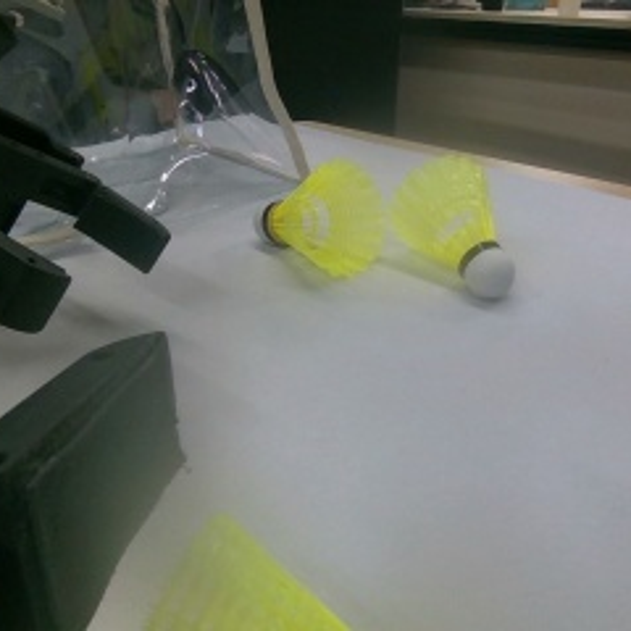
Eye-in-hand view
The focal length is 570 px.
For the yellow shuttlecock at (443, 227), the width is 47 mm.
The yellow shuttlecock at (443, 227) is at a depth of 314 mm.
